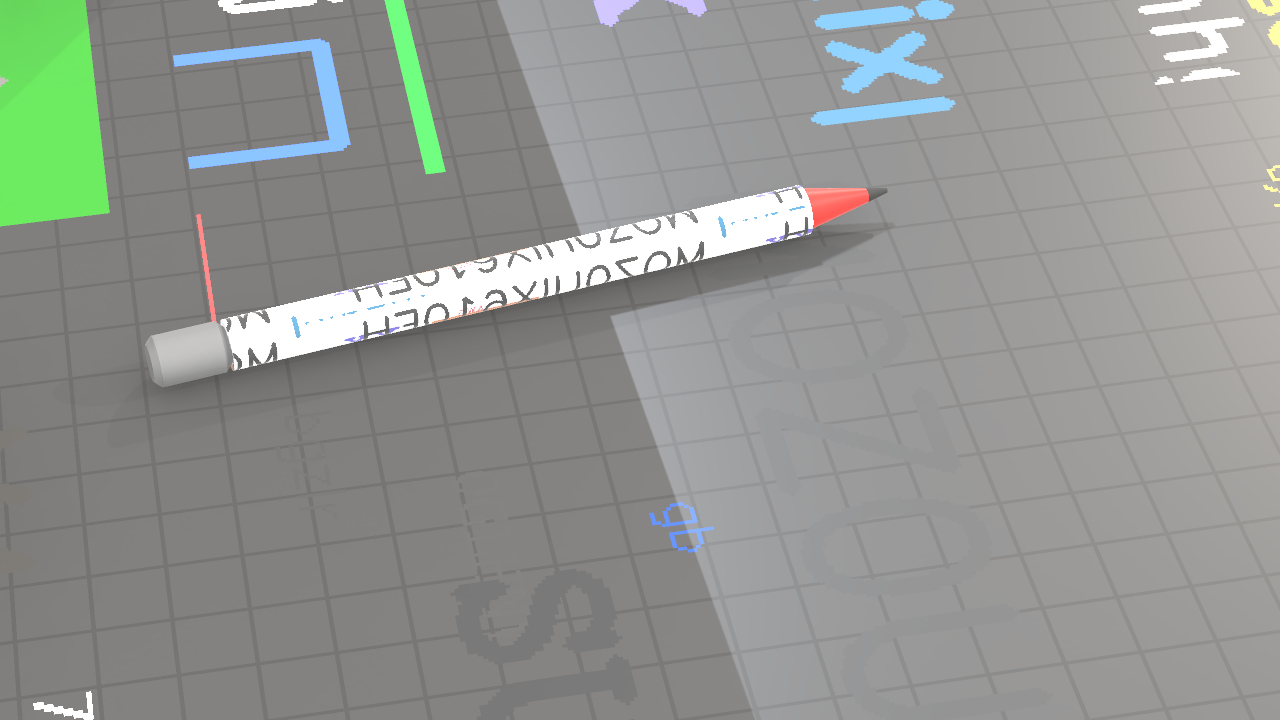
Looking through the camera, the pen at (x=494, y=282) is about 45 centimetres away.
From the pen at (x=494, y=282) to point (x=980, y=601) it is 9 centimetres.
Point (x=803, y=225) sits 46 centimetres from the camera.
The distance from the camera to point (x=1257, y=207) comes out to 47 centimetres.
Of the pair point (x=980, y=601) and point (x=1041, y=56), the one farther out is point (x=1041, y=56).
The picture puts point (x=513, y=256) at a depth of 45 centimetres.
